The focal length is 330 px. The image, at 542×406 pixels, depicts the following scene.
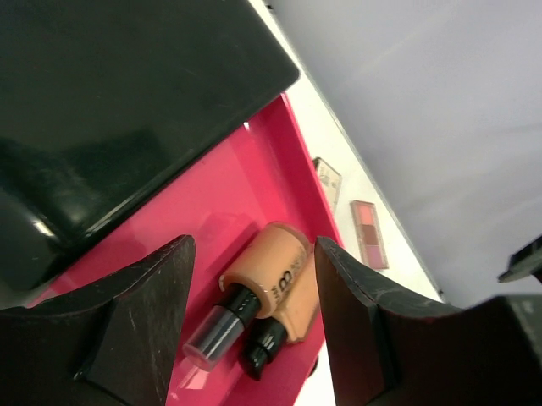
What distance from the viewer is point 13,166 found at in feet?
0.30

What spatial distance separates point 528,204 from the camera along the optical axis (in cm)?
50.6

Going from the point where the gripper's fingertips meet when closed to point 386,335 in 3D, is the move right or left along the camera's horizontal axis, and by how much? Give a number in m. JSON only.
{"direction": "right", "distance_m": 0.027}

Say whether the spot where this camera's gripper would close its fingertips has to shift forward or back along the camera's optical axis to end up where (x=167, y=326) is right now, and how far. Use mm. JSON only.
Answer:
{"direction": "back", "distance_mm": 37}

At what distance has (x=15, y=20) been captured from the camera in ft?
0.34

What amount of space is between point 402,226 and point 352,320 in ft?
1.99

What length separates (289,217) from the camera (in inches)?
10.02

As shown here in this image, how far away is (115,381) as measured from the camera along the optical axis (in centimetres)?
7.6

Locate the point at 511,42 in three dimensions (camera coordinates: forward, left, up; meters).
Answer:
(0.433, -0.324, 0.215)

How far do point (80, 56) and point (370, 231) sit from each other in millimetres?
461

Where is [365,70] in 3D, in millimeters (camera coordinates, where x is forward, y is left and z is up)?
(551, -168, 226)

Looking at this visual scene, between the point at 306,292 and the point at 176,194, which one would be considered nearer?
the point at 176,194

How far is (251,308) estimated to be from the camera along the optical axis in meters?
0.18

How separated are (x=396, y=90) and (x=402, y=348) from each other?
0.56m

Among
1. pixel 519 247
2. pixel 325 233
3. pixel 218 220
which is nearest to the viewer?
pixel 218 220

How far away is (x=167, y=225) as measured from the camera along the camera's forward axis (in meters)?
0.17

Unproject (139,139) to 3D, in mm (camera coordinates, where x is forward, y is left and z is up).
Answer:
(117, 44, 24)

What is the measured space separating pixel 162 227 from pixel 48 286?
73mm

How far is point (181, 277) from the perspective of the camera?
0.425ft

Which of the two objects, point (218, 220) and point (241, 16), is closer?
point (241, 16)

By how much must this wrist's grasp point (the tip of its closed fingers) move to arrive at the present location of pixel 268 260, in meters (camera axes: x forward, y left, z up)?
(0.041, -0.007, -0.014)

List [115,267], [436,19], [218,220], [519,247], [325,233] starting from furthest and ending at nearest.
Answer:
[519,247]
[436,19]
[325,233]
[218,220]
[115,267]

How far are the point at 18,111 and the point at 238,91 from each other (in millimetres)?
88

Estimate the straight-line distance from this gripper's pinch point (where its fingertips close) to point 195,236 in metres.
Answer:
0.05

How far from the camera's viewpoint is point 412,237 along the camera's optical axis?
0.64m

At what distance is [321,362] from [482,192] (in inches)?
15.23
